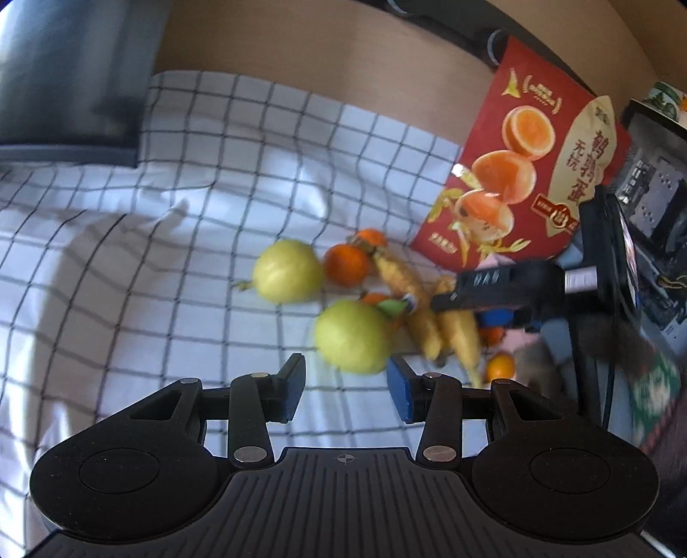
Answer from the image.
Depth comparison of the black grid at [180, 223] and the lemon at [352, 337]: the farther is the black grid.
Between the spot at [425, 195] and the red package at [528, 171], the lens is nearest to the red package at [528, 171].
Judging by eye, the spot at [216, 319] is 26 cm from the camera.
The direct distance between the spot at [425, 195] and the red package at [528, 171] works out to 17 cm.
